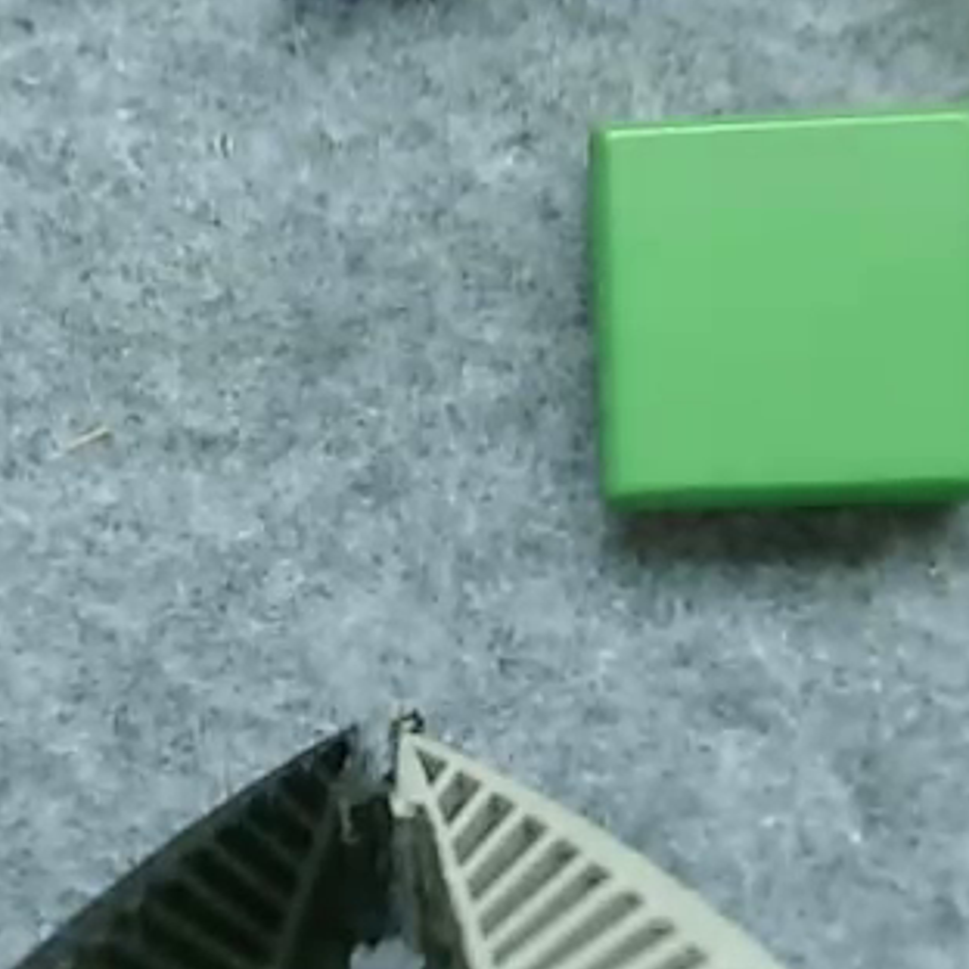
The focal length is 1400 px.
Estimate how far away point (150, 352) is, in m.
0.138
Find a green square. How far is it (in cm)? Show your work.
Location: (802, 312)
Endpoints: (789, 114), (806, 505)
Size in the image = √((806 − 789)² + (505 − 114)²) = 391 px
Actual size ≈ 3.5 cm
Distance = focal length × actual size ÷ size in the image = 1400 × 3.5 ÷ 391 = 12.5 cm
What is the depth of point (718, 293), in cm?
12.5
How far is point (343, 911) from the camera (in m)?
0.118
